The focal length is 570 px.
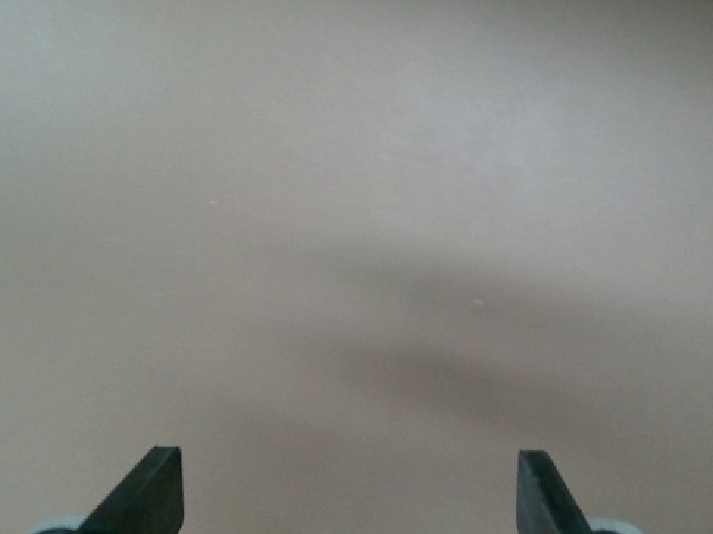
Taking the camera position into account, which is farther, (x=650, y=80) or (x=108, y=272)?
(x=108, y=272)

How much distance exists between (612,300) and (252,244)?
0.339 meters

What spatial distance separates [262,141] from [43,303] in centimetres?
30.3

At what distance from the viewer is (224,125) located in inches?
21.84

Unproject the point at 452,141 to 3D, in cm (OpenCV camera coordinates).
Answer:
(8.6, -11.3, 50.6)

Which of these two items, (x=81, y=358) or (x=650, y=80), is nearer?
(x=650, y=80)

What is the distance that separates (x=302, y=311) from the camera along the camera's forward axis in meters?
0.560

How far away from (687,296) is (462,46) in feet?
0.964

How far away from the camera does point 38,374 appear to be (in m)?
0.641

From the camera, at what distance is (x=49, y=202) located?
24.04 inches

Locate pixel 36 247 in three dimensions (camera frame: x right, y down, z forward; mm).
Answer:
(-340, -21, 621)

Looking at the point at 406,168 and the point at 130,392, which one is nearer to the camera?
the point at 406,168

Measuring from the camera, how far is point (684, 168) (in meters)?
0.464

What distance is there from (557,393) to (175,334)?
38.0 centimetres

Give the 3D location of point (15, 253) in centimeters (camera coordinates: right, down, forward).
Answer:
(-36.5, -1.5, 62.8)

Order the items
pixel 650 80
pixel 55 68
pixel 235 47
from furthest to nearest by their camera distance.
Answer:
pixel 55 68
pixel 235 47
pixel 650 80

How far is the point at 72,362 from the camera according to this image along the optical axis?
24.74 inches

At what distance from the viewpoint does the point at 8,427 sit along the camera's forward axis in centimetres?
65.8

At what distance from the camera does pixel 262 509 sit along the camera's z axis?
59.7 cm

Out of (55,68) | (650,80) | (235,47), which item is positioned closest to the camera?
(650,80)

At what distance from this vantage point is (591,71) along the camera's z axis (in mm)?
471

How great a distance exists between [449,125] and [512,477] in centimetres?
33.2

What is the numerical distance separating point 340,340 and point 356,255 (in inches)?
3.33
